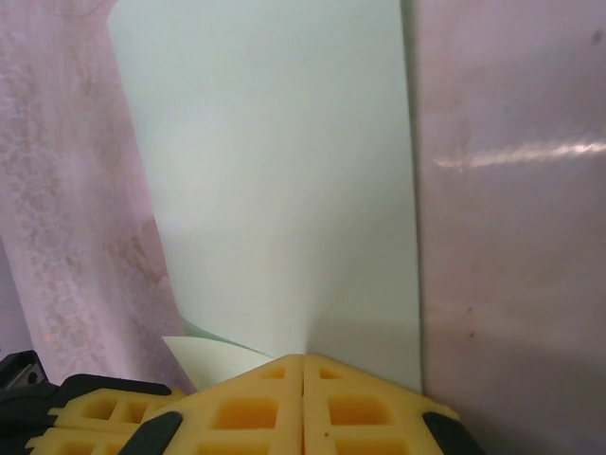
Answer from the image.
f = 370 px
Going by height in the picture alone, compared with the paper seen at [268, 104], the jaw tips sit lower.
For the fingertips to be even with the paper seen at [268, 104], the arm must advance 1.9 cm.
